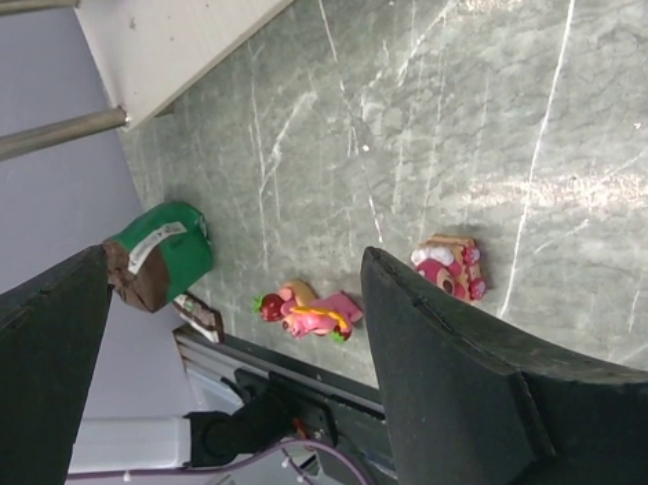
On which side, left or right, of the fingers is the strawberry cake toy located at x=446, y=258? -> right
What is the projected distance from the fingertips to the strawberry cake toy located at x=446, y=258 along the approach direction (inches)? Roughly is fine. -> 5
